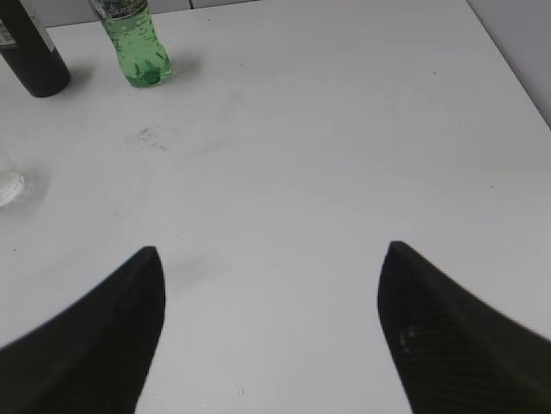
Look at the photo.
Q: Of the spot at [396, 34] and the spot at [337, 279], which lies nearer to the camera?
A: The spot at [337, 279] is closest.
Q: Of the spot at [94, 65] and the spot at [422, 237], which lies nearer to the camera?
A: The spot at [422, 237] is closest.
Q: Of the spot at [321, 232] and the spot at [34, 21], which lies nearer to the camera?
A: The spot at [321, 232] is closest.
